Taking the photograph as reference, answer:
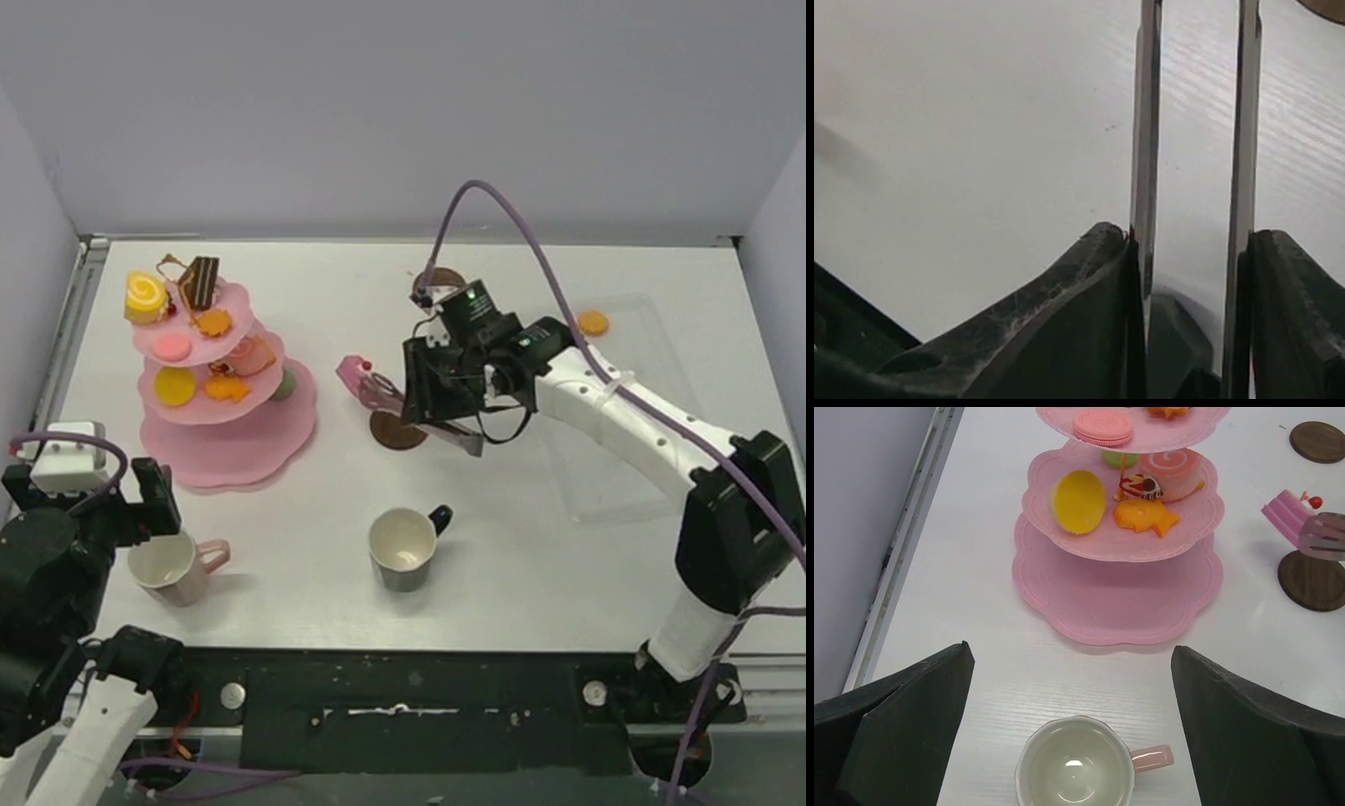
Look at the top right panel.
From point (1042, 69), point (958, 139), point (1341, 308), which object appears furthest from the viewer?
point (958, 139)

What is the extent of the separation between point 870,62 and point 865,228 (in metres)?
0.104

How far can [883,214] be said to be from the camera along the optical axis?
0.415 m

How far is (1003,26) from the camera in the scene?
1.066 feet

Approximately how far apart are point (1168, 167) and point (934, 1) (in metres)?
0.145

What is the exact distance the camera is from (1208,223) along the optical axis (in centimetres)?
30.3

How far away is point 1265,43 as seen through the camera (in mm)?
259

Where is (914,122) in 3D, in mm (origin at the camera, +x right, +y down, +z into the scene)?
(-86, -42, 377)

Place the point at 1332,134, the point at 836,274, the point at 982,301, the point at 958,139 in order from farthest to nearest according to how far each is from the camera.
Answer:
the point at 836,274
the point at 982,301
the point at 958,139
the point at 1332,134

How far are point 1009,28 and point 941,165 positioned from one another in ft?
0.304

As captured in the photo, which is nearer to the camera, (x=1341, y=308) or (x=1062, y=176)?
(x=1341, y=308)

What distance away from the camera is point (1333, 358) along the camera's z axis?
0.069 metres

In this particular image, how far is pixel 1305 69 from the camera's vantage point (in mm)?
255

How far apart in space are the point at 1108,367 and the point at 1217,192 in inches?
7.74

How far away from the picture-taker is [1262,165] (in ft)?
0.913

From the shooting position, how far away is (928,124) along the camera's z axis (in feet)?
1.221

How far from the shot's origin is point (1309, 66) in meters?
0.253

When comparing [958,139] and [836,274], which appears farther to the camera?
[836,274]

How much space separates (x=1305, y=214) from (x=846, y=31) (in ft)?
0.864

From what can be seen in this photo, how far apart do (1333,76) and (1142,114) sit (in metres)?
0.086

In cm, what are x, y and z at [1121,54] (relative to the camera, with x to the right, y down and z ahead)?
(1.9, -6.5, 29.6)

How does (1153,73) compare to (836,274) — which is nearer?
(1153,73)

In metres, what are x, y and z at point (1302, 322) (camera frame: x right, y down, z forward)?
(0.029, 0.016, 0.084)
